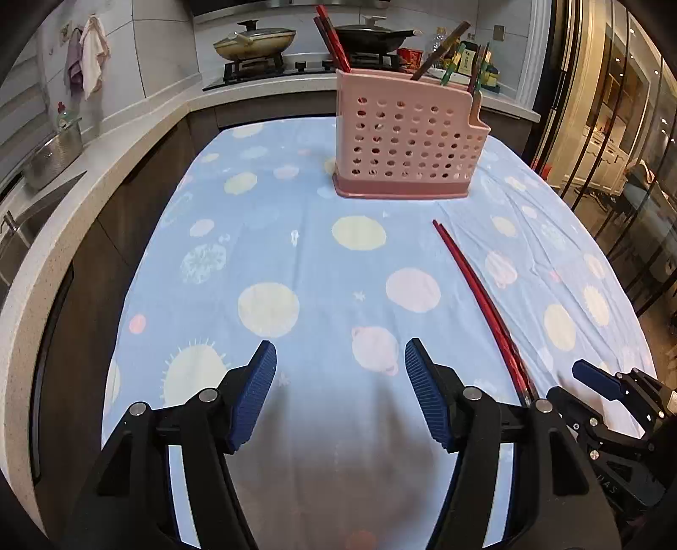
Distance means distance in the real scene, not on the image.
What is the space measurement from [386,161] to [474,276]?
0.499 ft

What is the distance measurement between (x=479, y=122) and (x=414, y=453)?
1.182ft

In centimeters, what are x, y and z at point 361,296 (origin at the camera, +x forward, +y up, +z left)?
(21.2, -1.8, -1.8)

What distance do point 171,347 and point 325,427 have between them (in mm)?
135

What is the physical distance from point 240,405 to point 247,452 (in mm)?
99

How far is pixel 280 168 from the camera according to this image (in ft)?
1.101

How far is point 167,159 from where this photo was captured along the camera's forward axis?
1.645 ft

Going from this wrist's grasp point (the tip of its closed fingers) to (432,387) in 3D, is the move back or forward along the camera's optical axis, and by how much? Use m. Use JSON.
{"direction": "back", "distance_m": 0.046}

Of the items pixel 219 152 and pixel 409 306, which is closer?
pixel 409 306

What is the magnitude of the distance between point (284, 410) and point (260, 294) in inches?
3.81

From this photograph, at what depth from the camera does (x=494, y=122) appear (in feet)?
2.445

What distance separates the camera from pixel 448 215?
28.5cm

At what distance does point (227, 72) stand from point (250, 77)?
0.122m

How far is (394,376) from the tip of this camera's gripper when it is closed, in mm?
67

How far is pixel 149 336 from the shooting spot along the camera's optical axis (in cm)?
17.7

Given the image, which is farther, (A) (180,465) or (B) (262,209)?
(B) (262,209)

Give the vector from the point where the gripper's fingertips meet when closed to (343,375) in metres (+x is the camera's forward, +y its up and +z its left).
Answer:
(0.041, -0.035, -0.003)

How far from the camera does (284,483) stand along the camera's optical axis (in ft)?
0.401

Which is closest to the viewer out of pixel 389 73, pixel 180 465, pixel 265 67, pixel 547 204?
pixel 180 465

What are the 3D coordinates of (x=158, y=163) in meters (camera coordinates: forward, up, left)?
(0.457, 0.257, 0.421)

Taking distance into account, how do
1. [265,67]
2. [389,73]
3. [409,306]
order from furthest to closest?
[265,67]
[389,73]
[409,306]

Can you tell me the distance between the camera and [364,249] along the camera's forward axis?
0.801 ft

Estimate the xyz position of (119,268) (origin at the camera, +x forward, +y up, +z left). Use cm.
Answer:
(33.8, 1.1, 38.8)

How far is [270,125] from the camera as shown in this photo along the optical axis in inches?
16.80

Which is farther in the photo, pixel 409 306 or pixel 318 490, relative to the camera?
pixel 409 306

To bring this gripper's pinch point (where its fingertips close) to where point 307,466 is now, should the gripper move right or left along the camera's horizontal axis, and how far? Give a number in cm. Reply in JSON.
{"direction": "left", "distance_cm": 2.0}

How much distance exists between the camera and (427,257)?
0.242 meters
